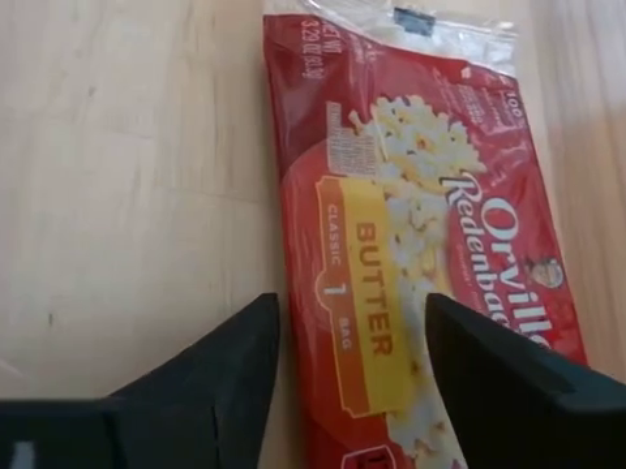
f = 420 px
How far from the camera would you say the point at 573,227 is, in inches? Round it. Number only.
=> 7
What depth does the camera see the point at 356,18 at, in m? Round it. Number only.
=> 0.14
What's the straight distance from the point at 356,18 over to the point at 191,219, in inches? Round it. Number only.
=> 3
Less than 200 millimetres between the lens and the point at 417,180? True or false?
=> true
